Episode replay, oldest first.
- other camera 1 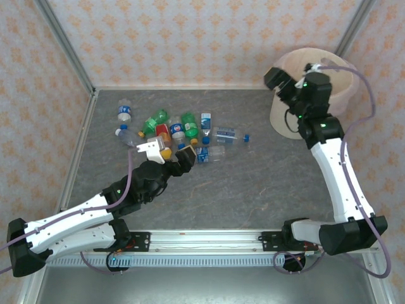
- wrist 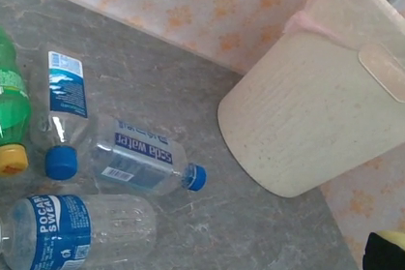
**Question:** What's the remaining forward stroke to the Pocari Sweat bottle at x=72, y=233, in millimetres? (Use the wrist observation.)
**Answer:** 157mm

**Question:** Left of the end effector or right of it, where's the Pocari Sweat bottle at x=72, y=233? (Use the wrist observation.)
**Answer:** left

